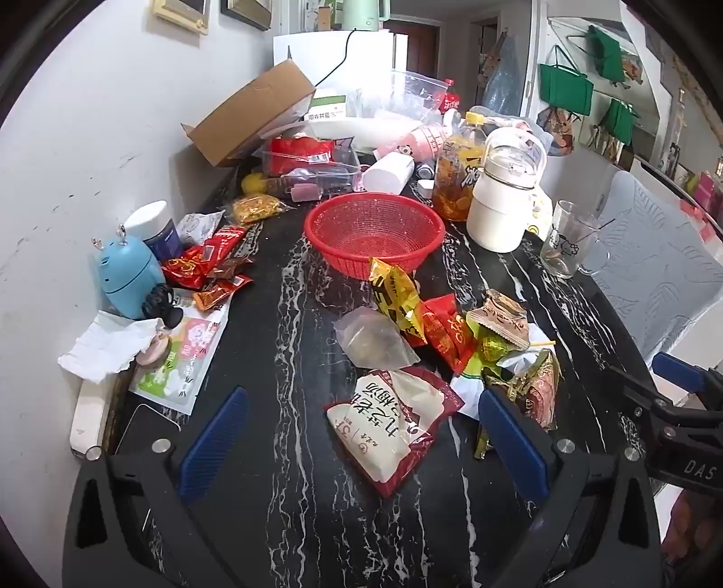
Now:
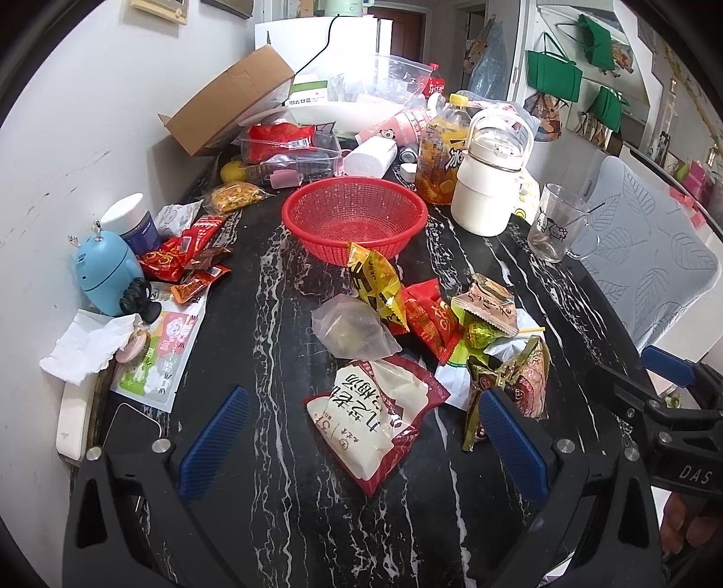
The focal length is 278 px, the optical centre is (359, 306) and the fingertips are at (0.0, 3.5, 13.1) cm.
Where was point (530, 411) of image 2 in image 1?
[539, 420]
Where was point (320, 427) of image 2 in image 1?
[340, 432]
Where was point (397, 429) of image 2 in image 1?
[414, 436]
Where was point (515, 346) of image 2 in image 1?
[527, 359]
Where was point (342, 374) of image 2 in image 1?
[362, 382]
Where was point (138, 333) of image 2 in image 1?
[160, 337]
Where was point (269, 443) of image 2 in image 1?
[288, 447]
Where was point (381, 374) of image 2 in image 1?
[400, 383]
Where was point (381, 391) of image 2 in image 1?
[399, 399]
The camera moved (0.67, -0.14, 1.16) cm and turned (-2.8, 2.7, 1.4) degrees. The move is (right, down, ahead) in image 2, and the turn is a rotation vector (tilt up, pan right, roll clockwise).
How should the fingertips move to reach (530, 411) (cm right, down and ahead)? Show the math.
Same point in image 1: (539, 420)
Lens distortion: too large to triangulate
Depth ≈ 17.5 cm
Right of the camera ≈ 13.2 cm
Down from the camera ≈ 8.2 cm
From the fingertips = (right, down, depth) - fingertips = (13.2, 8.2, 17.5) - (0.0, 3.5, 13.1) = (13.2, 4.7, 4.4) cm
Would closing now pinch that exact spot? no
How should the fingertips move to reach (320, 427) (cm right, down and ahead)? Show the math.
Same point in image 1: (340, 432)
Lens distortion: too large to triangulate
Depth ≈ 17.8 cm
Right of the camera ≈ -2.7 cm
Down from the camera ≈ 8.4 cm
From the fingertips = (right, down, depth) - fingertips = (-2.7, 8.4, 17.8) - (0.0, 3.5, 13.1) = (-2.7, 4.9, 4.7) cm
Would closing now pinch that exact spot? no
